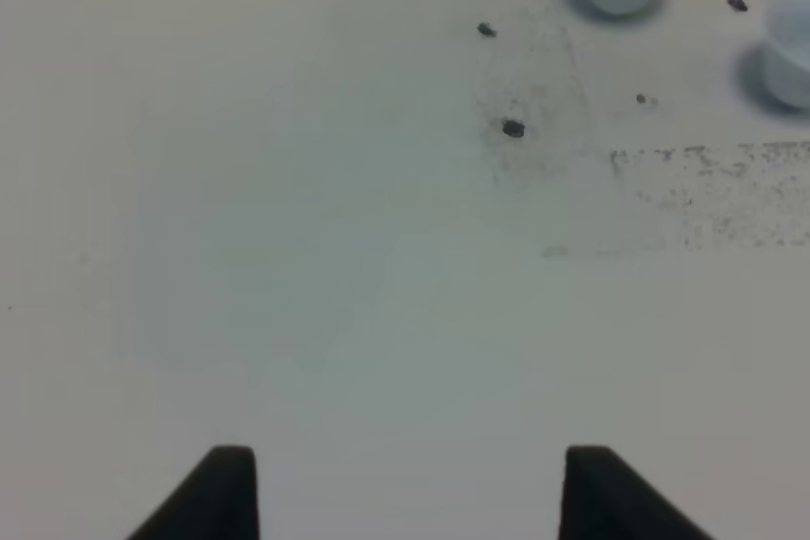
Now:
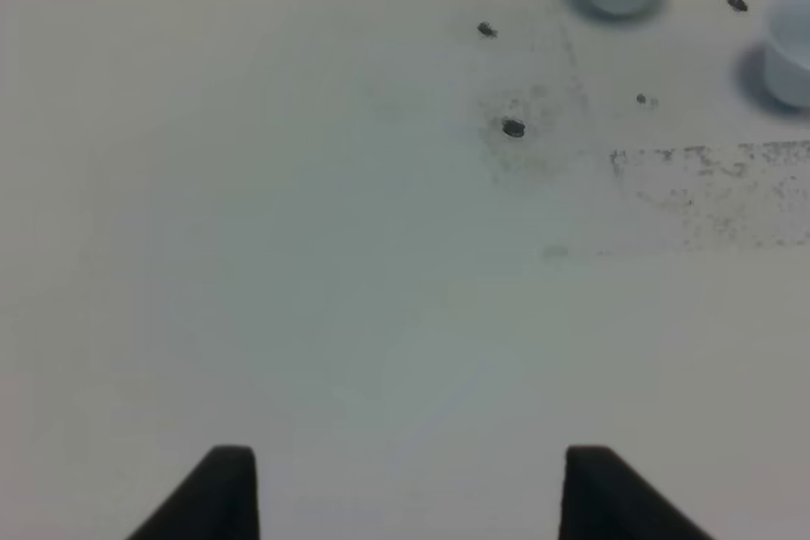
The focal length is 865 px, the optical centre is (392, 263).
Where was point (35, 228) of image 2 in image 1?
[35, 228]
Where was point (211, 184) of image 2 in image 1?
[210, 184]
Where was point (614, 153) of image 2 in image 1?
[614, 153]
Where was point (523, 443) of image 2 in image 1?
[522, 443]
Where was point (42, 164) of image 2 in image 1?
[42, 164]
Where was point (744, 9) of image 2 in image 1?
[744, 9]
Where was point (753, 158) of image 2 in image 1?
[753, 158]
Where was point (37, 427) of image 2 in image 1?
[37, 427]
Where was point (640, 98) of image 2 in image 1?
[640, 98]
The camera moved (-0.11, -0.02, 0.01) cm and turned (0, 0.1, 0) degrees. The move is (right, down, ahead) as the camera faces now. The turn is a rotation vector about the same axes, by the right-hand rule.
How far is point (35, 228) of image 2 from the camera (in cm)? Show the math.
Same point in image 1: (35, 228)
Lens distortion: small
Without the rotation = (35, 228) rotated by (0, -0.1, 0) degrees = (33, 228)
Disparity in x = 33 - 35 = -2 px, too small to triangulate
Estimated depth ≈ 38.9 cm
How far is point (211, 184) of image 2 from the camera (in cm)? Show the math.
Same point in image 1: (210, 184)
Lens distortion: small
Without the rotation = (210, 184) rotated by (0, -0.1, 0) degrees = (208, 184)
Disparity in x = 208 - 211 = -3 px, too small to triangulate
Estimated depth ≈ 40.6 cm
